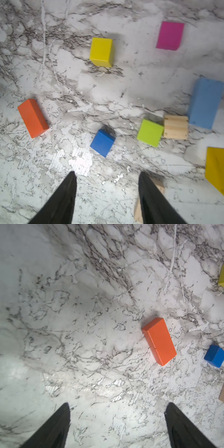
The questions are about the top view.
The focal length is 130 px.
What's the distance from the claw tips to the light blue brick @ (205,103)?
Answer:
approx. 6.2in
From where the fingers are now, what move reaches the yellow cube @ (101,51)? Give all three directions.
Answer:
left by 0.3in / up by 2.9in / forward by 5.1in
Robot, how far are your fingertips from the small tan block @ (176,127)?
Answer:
approx. 4.9in
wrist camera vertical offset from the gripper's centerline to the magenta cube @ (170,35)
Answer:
up by 3.7in
